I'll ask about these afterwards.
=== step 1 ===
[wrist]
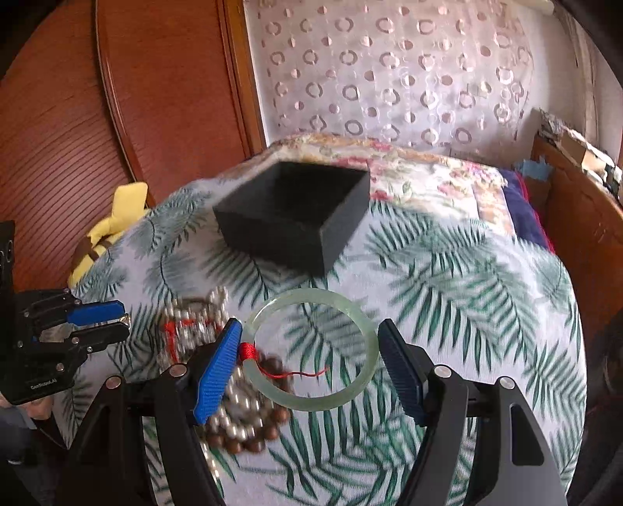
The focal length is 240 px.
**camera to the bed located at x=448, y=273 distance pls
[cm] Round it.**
21

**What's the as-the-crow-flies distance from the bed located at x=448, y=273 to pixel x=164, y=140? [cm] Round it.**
109

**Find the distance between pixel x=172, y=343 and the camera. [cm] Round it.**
15

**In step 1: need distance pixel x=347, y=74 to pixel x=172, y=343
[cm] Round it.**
212

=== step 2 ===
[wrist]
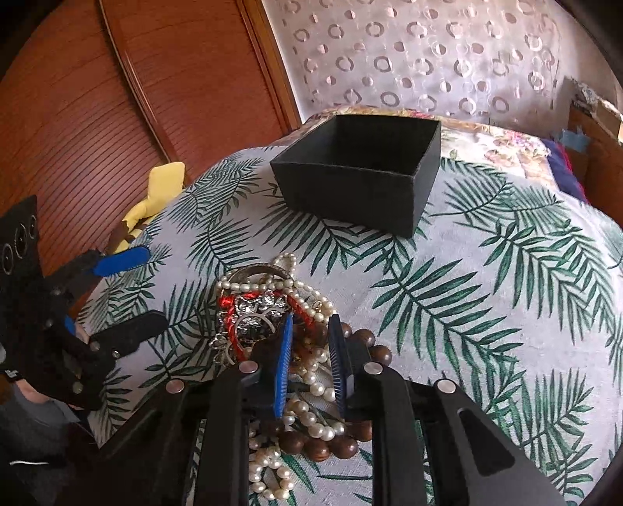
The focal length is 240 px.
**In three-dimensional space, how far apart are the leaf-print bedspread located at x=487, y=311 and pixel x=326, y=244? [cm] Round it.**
13

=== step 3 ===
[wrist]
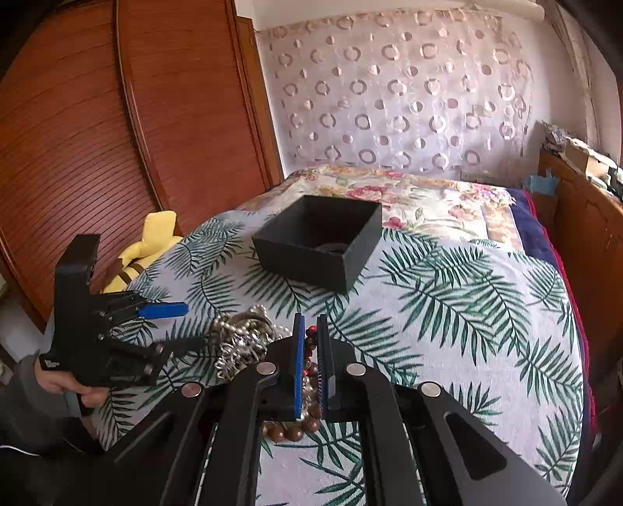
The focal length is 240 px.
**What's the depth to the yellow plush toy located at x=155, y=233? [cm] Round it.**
62

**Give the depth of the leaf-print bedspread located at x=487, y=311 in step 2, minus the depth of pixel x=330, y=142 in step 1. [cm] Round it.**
-116

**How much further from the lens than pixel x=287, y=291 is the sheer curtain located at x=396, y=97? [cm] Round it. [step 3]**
122

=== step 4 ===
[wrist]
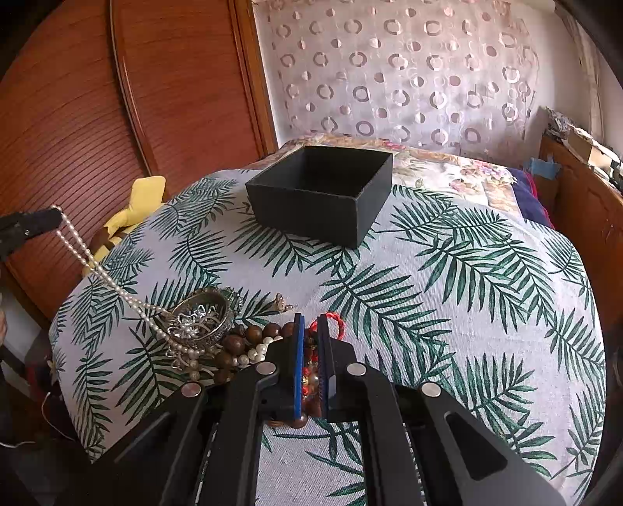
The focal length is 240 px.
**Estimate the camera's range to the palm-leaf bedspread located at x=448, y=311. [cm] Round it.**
16

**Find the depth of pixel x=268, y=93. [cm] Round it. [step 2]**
106

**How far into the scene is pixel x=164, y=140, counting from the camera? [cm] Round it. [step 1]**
79

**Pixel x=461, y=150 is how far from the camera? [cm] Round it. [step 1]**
154

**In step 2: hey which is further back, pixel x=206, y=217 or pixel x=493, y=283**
pixel x=206, y=217

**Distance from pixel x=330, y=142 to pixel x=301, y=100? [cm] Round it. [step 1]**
93

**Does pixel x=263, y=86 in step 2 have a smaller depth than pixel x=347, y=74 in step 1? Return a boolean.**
true

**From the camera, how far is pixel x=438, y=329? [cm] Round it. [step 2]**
13

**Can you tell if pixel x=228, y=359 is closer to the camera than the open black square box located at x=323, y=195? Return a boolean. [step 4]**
true

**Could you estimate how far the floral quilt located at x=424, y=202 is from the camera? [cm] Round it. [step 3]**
101

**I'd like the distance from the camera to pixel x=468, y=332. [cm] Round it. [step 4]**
15

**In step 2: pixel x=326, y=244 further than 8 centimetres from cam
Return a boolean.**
true

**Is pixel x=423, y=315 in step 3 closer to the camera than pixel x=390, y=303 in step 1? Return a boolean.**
false

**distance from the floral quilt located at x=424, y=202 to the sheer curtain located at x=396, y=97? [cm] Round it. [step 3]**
119

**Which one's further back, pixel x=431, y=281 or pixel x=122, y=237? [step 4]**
pixel x=122, y=237

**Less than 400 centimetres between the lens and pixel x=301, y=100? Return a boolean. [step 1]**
true

